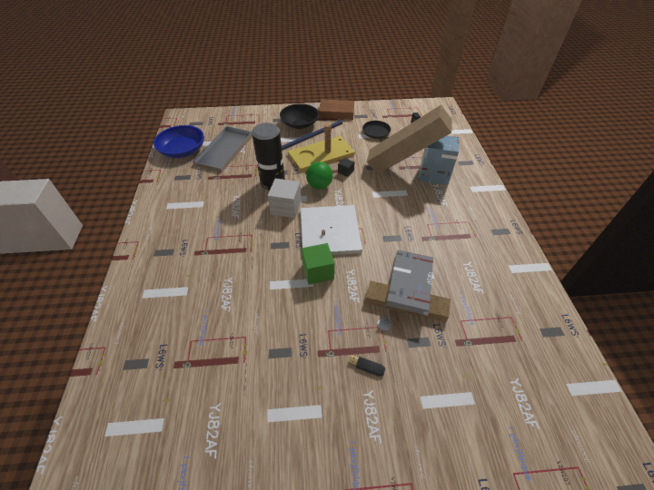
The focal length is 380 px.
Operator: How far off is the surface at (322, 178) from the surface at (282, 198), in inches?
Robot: About 4in.
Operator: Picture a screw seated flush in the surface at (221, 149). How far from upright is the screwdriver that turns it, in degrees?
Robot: About 0 deg.
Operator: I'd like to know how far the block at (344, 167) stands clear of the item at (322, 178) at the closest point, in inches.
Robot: About 1in.
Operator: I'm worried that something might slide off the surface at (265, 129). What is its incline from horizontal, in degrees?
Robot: About 0 deg.
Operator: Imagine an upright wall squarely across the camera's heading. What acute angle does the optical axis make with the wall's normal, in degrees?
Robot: About 50 deg.
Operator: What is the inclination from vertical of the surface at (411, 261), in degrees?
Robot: About 78 deg.
